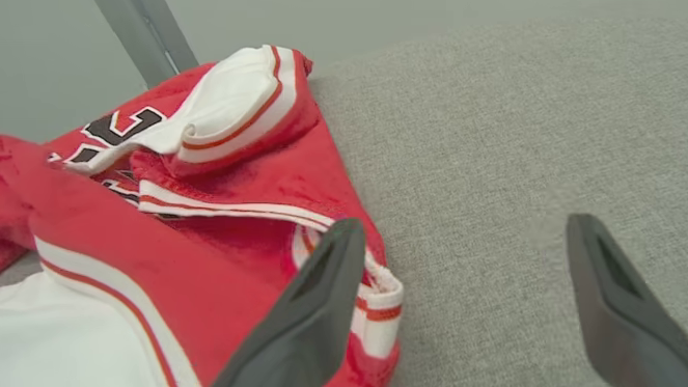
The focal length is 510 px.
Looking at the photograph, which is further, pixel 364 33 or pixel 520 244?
pixel 364 33

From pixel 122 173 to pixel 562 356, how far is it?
23.4 centimetres

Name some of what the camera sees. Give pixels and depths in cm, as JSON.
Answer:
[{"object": "garment", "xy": [126, 253], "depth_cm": 22.9}]

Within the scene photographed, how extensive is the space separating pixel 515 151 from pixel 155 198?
0.167 metres

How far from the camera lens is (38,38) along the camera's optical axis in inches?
27.88

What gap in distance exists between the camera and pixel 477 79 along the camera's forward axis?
311mm

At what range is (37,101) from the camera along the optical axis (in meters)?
0.755

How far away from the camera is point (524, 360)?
6.37 inches

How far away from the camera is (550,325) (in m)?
0.168

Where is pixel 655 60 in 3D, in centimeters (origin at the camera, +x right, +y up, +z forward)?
(18.4, 8.0, 27.5)

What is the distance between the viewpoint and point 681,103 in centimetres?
23.6

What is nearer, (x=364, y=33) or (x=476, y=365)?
(x=476, y=365)

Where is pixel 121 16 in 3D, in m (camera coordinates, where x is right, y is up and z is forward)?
(-0.274, 0.223, 0.700)

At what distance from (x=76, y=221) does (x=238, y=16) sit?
20.59 inches

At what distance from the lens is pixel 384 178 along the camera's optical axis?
0.255 metres

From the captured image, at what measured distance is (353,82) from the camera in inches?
14.18

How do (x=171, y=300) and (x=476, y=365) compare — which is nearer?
(x=476, y=365)

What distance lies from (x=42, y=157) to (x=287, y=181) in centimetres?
13.2
